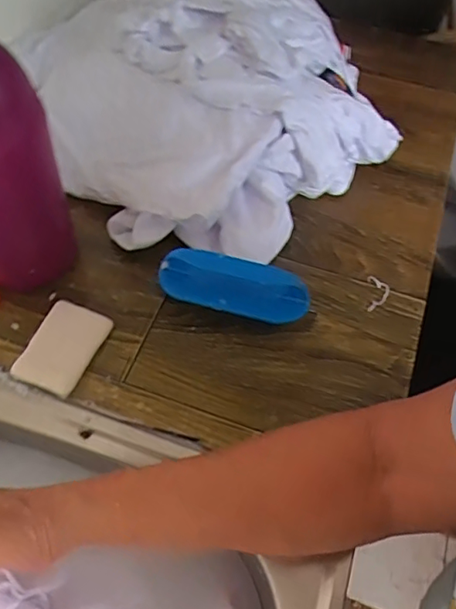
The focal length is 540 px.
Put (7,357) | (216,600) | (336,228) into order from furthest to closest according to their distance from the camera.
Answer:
1. (336,228)
2. (7,357)
3. (216,600)

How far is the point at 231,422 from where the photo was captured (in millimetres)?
419

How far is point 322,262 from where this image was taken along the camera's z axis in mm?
515

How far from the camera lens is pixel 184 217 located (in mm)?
469

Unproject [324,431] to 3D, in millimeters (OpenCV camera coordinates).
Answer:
(61, 80, 345)

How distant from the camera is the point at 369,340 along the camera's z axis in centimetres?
47.1

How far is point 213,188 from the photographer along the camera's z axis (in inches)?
18.53

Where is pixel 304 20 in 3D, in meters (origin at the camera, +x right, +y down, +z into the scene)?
(0.074, -0.273, 0.527)

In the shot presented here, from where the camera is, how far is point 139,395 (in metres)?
0.428

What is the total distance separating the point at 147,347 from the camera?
453mm

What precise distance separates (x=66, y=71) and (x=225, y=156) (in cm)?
21.8

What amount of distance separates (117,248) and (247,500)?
0.271m

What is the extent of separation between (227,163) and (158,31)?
0.169 metres

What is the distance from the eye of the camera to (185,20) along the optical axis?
1.701ft

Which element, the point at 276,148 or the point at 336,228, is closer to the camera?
the point at 276,148

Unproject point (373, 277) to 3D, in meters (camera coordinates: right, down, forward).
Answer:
(0.136, -0.025, 0.510)

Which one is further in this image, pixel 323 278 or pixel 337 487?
pixel 323 278

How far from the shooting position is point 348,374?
45.2 cm

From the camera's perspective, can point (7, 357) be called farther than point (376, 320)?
No

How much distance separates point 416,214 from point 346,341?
18.0cm

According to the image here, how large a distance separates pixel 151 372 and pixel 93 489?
0.129m

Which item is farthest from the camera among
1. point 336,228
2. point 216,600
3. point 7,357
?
point 336,228

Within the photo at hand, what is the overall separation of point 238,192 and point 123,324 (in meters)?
0.160
